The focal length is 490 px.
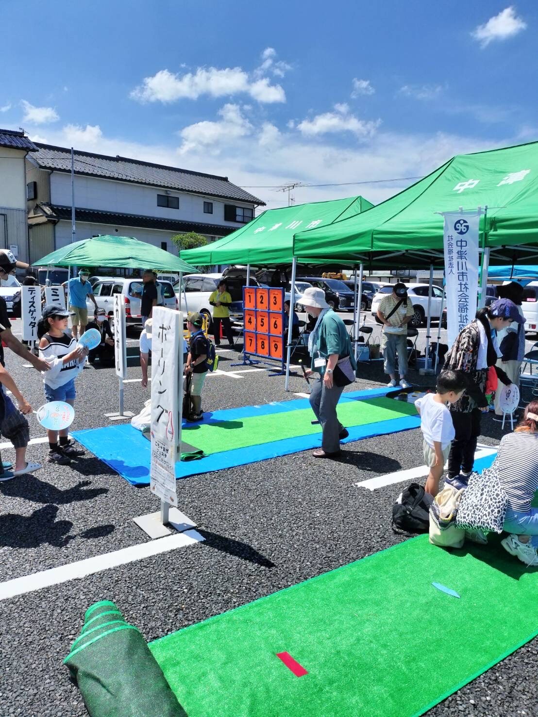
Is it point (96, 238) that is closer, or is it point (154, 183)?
point (96, 238)

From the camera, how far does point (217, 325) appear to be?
12.5m

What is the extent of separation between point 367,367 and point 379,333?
18.1 feet

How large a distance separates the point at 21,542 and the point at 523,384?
342 inches

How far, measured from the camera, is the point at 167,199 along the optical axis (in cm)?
3023

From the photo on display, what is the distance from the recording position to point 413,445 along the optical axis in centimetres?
562

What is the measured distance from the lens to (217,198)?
3231 cm

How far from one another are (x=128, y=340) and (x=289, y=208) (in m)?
5.73

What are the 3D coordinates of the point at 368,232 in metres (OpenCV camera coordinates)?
(1.40, -1.77, 6.89)

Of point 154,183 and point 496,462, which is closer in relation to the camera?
point 496,462

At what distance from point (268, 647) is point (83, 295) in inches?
389

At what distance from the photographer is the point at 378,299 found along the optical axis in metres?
15.2

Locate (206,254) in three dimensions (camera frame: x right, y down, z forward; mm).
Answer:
(-1433, -2398, 11305)

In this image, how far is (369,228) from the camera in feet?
22.8

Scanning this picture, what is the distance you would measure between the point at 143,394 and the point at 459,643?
19.3 ft

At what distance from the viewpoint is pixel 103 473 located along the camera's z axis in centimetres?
457

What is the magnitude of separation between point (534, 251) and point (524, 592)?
22.2 ft

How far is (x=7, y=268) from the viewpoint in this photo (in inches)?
174

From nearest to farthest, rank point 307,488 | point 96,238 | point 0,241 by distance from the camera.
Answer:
point 307,488 → point 96,238 → point 0,241

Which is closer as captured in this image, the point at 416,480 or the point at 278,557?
the point at 278,557

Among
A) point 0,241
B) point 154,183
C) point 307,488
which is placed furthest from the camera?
point 154,183

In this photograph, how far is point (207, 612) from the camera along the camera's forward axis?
8.94 ft

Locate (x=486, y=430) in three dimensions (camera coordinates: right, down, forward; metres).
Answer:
(2.78, 0.92, 6.29)
